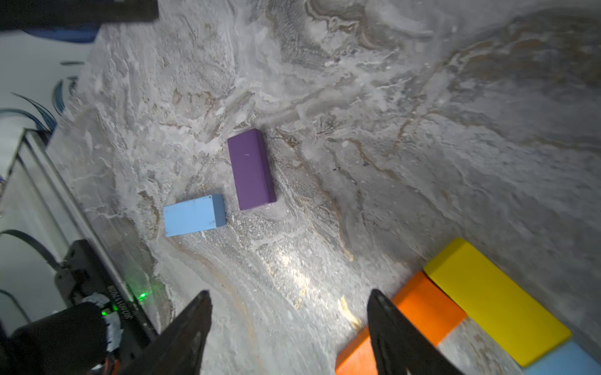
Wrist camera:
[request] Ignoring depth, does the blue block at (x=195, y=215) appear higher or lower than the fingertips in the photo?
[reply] higher
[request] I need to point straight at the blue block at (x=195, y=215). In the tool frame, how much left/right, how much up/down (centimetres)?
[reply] 9.0 to the left, then 2.3 down
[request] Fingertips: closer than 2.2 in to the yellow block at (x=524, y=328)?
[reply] no
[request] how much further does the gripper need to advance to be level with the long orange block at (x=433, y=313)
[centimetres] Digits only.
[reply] 2.1
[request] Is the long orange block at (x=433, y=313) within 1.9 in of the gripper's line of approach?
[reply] no
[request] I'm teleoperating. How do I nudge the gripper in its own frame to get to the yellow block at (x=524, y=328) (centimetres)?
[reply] 12.7 to the right, then 2.9 down, then 0.8 forward
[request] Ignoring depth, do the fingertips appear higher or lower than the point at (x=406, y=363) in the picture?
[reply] higher
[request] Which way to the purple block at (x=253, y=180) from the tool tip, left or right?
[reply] left
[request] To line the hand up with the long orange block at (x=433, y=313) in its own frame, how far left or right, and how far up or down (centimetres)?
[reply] 8.7 to the right, then 3.7 down
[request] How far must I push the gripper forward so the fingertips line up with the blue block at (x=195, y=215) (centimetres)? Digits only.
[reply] 9.8
